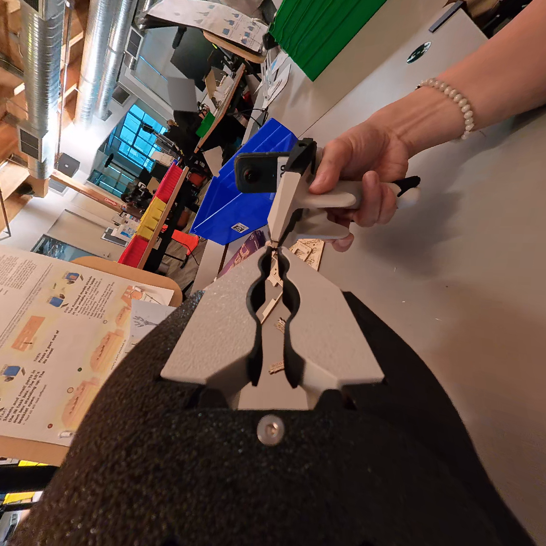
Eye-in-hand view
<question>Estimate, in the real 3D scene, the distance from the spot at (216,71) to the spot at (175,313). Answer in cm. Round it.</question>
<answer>They're about 458 cm apart.</answer>
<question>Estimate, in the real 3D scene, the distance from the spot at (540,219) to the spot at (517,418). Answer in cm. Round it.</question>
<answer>They're about 15 cm apart.</answer>
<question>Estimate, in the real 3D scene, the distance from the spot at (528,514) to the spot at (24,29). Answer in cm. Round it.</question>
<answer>They're about 514 cm apart.</answer>
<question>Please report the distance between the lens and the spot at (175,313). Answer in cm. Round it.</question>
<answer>Roughly 9 cm from the viewpoint.</answer>
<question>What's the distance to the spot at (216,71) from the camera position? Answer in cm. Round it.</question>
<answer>It's 343 cm away.</answer>
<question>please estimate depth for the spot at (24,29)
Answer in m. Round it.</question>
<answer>Roughly 2.77 m.</answer>
